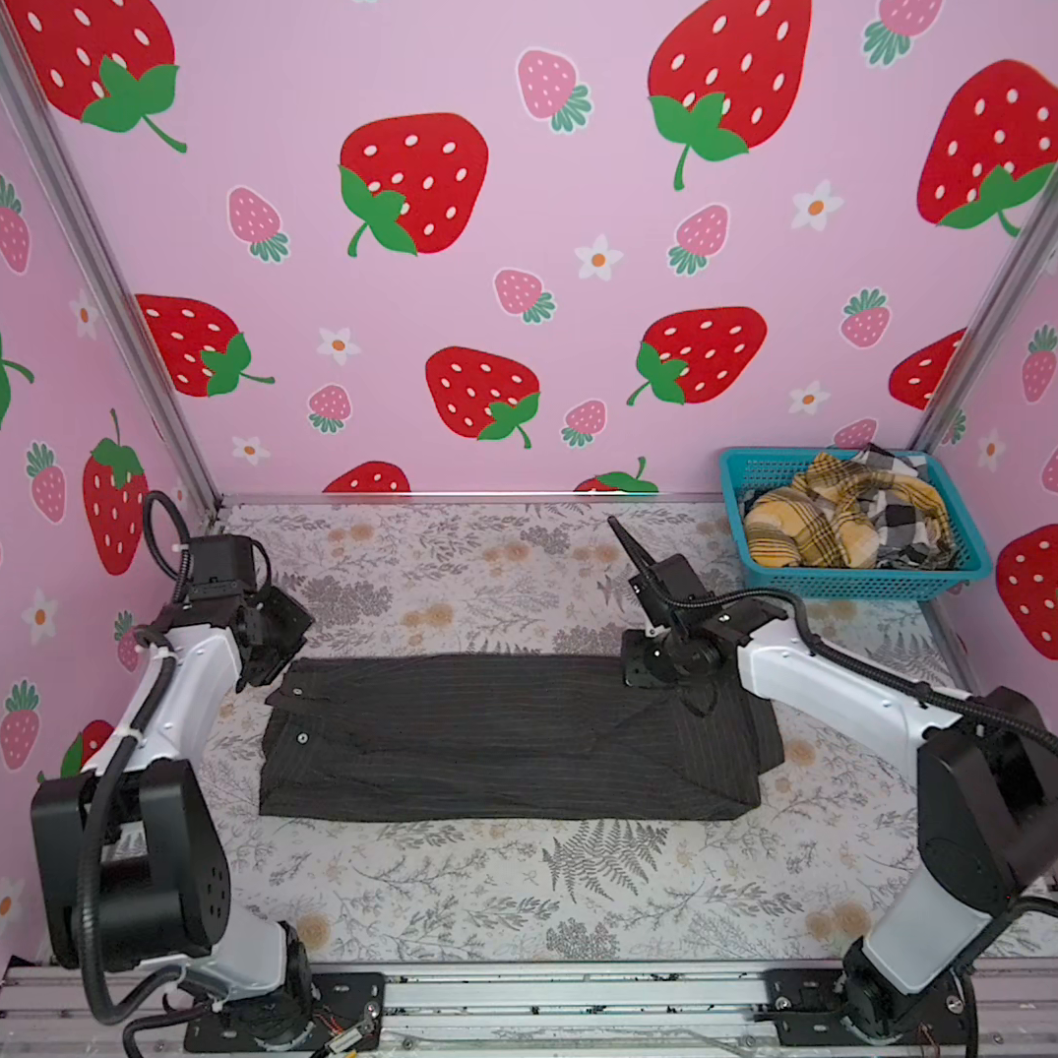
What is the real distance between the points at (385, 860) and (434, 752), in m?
0.14
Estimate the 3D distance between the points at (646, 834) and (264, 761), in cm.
49.2
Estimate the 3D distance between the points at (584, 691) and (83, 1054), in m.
0.67
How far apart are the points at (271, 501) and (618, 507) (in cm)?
59.9
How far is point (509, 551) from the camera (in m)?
1.16
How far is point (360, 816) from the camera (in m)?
0.87
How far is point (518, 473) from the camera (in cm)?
123.3
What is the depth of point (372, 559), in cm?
115.4
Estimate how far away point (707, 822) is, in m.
0.88
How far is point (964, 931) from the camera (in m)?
0.55
